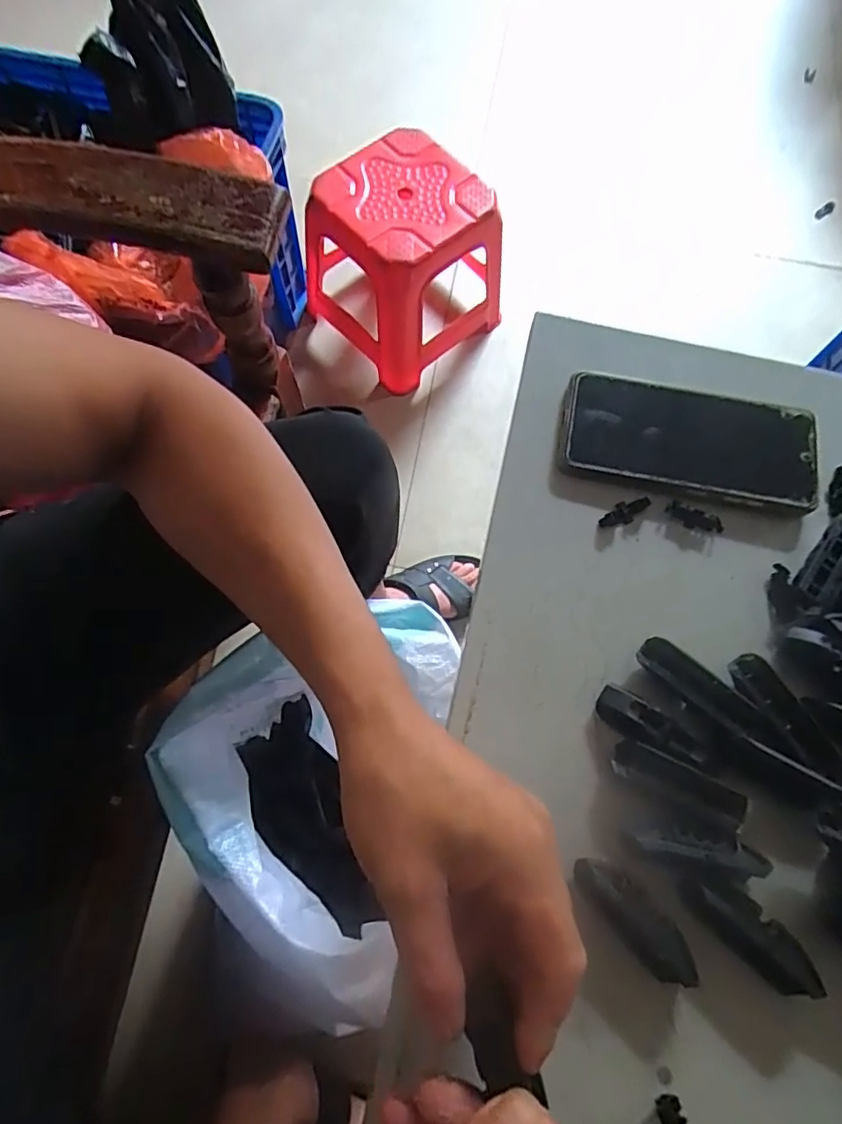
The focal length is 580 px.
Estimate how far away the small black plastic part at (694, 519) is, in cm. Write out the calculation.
Edge pixels: (665, 510), (724, 529)
Physical size across the line of sight ≈ 4.0 cm
Size in pixels = sqrt((724 - 665)^2 + (529 - 510)^2) = 62 px
Distance = focal length * physical size / size in pixels = 580 * 4.0 / 62 = 37.4 cm
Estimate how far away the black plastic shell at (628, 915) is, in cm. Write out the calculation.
Edge pixels: (583, 858), (695, 987)
Physical size across the line of sight ≈ 8.5 cm
Size in pixels = sqrt((695 - 583)^2 + (987 - 858)^2) = 171 px
Distance = focal length * physical size / size in pixels = 580 * 8.5 / 171 = 28.8 cm
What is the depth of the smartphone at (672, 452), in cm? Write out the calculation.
Edge pixels: (560, 419), (817, 465)
Physical size across the line of sight ≈ 17.3 cm
Size in pixels = sqrt((817 - 560)^2 + (465 - 419)^2) = 261 px
Distance = focal length * physical size / size in pixels = 580 * 17.3 / 261 = 38.4 cm
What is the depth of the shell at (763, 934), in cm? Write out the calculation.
Edge pixels: (689, 878), (823, 998)
Physical size across the line of sight ≈ 9.0 cm
Size in pixels = sqrt((823 - 689)^2 + (998 - 878)^2) = 180 px
Distance = focal length * physical size / size in pixels = 580 * 9.0 / 180 = 29.0 cm
